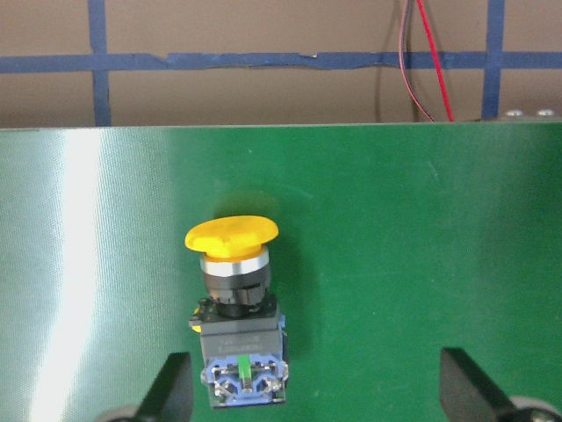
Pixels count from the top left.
Query: What's the physical length of the yellow button seen at 229,239 in millimetres?
Result: About 37mm.
Query: How far off is the yellow button seen at 229,239 from whoever took this picture in millimetres?
Result: Roughly 164mm.
